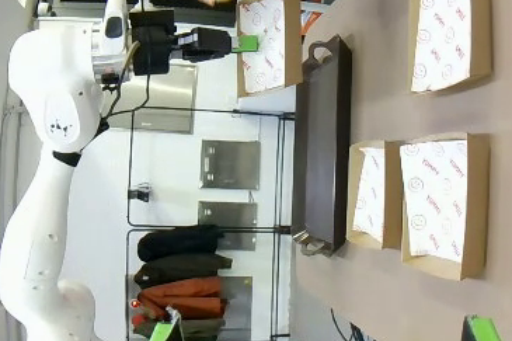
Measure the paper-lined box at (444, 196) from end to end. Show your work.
Actual span: about 15.0 cm
Edges: (444, 135), (444, 277)
Span in the image = 277 - 135 = 142 px
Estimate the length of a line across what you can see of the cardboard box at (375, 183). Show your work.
Actual span: about 15.3 cm
Edges: (375, 141), (375, 249)
Span in the image = 249 - 141 = 108 px
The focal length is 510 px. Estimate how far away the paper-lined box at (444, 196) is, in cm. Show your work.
Depth = focal length * actual span / span in the image = 510 * 15.0 / 142 = 53.9 cm
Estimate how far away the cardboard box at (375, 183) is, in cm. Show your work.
Depth = focal length * actual span / span in the image = 510 * 15.3 / 108 = 72.2 cm
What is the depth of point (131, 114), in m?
4.008
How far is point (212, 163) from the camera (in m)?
4.196
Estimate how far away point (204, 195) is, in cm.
416.7
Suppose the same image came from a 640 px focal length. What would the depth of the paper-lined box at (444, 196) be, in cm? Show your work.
Depth = focal length * actual span / span in the image = 640 * 15.0 / 142 = 67.6 cm
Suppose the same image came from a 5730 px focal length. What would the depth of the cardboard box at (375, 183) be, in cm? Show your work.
Depth = focal length * actual span / span in the image = 5730 * 15.3 / 108 = 811.8 cm
